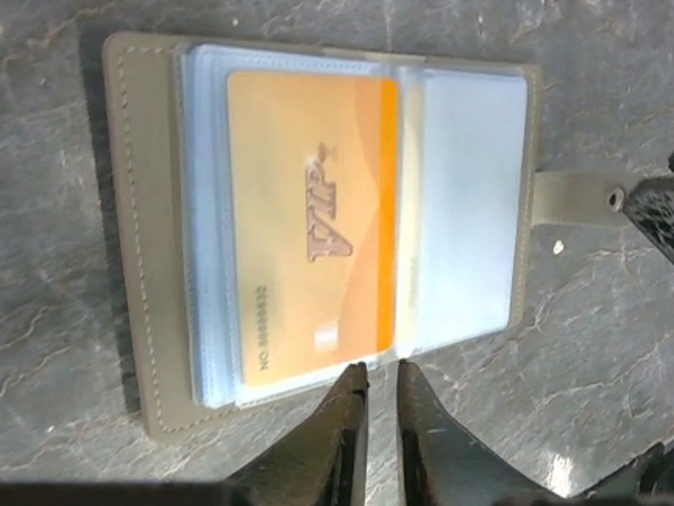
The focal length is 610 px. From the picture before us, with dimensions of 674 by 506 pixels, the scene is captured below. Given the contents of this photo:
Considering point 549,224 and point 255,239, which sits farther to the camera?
point 549,224

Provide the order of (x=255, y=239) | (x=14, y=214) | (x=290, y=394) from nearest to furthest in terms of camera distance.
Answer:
(x=14, y=214) → (x=255, y=239) → (x=290, y=394)

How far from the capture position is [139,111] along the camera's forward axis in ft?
0.502

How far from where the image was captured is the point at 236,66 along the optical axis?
0.158 metres

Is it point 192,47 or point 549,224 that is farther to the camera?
point 549,224

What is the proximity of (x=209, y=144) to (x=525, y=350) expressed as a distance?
0.578ft

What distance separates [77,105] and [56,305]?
4.8 centimetres

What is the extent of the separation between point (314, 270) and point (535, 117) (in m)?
0.119

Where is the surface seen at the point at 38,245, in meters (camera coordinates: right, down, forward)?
(-0.071, -0.001, 0.151)

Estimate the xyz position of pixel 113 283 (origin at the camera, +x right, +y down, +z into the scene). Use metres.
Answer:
(-0.058, 0.008, 0.163)

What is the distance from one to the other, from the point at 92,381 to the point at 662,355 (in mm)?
321

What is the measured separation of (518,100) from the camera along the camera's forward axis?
22.3 cm

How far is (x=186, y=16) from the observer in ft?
0.528

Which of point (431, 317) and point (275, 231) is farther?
point (431, 317)

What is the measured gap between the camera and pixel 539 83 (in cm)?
23.9

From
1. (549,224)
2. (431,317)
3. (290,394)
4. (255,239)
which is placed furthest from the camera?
(549,224)

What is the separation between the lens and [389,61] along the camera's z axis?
19.1cm

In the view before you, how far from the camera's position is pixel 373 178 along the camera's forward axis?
18.6 cm

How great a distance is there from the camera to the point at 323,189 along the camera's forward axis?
17.7cm

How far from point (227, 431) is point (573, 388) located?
0.624ft

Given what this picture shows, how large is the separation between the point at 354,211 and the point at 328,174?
15 mm

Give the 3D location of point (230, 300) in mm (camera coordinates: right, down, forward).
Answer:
(-29, 13, 169)

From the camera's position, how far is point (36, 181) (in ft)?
0.487
